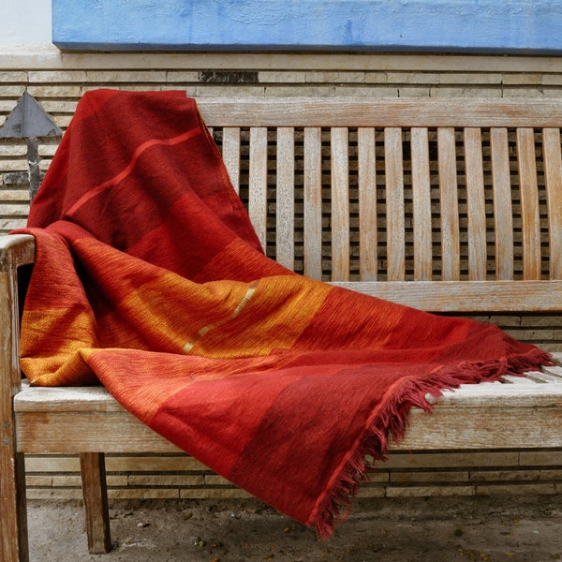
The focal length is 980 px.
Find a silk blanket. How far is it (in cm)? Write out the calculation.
Position in the image: (224, 317)
Edge pixels: (44, 186), (396, 437)
Size in the image = √((396 − 44)² + (437 − 186)²) = 432 px
Real size ≈ 76.7 cm
Distance = focal length × real size / size in the image = 980 × 76.7 / 432 = 174.0 cm
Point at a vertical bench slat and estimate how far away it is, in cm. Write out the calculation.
Position in the image: (340, 202)
Edge pixels: (340, 127), (340, 279)
Size in the image = 279 − 127 = 152 px
Real size ≈ 30.6 cm
Distance = focal length × real size / size in the image = 980 × 30.6 / 152 = 197.3 cm
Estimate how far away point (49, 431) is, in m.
1.447
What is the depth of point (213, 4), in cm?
213.1
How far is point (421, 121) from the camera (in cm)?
198.9
